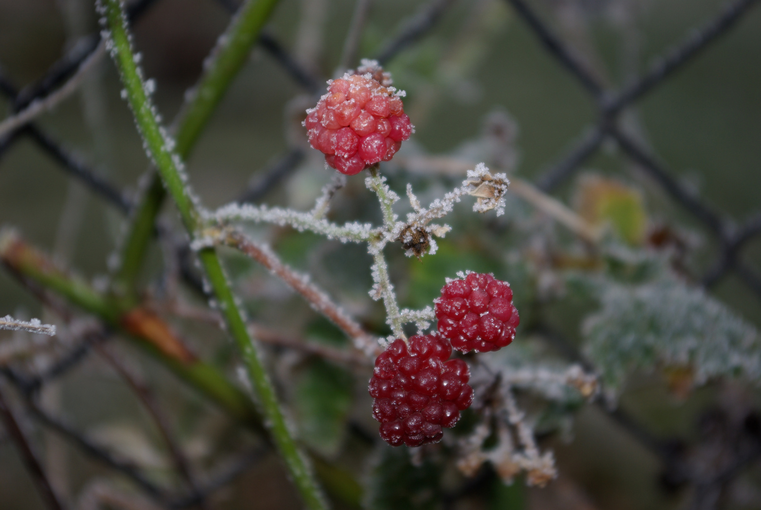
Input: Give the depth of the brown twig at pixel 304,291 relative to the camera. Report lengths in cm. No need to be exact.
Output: 12cm
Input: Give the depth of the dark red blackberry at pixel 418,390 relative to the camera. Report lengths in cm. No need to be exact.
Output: 11cm
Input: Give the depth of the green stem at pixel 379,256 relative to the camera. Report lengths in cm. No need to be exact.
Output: 11cm
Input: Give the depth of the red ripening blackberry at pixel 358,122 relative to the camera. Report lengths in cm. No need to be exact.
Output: 10cm
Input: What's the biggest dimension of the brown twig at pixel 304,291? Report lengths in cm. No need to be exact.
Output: 3cm
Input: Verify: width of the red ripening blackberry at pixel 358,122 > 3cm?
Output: no
